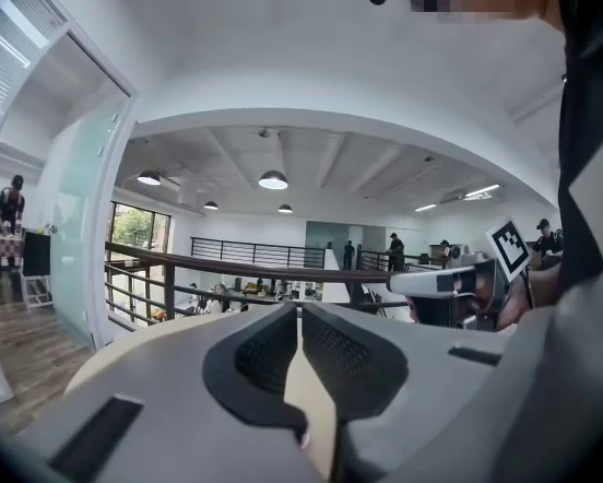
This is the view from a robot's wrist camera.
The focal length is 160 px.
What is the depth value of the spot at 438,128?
The depth is 103.6 cm.
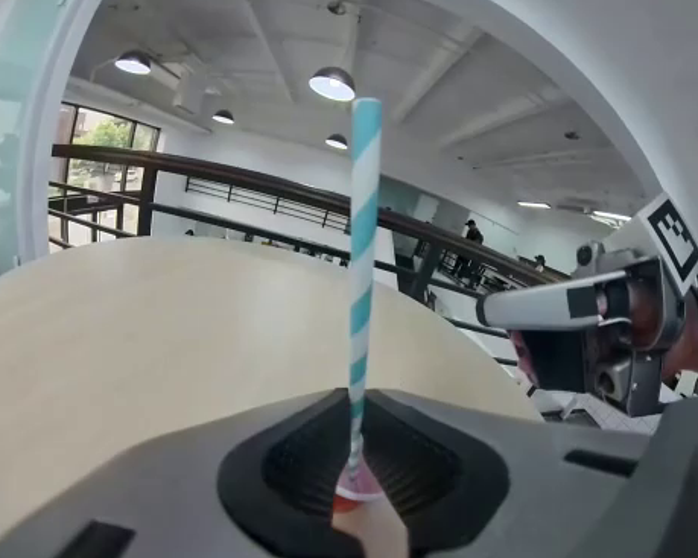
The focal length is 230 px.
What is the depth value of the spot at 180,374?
The depth is 20.8 cm.
